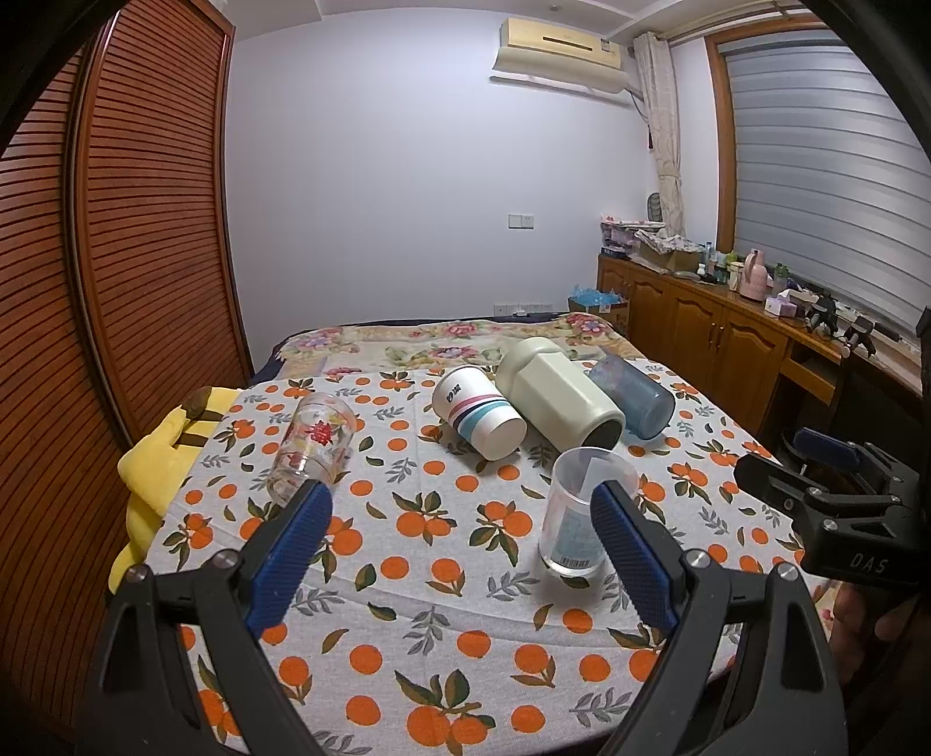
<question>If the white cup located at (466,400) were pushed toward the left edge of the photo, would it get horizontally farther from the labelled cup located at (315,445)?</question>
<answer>no</answer>
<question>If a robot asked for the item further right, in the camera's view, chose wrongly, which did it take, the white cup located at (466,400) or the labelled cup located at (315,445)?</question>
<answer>the labelled cup</answer>
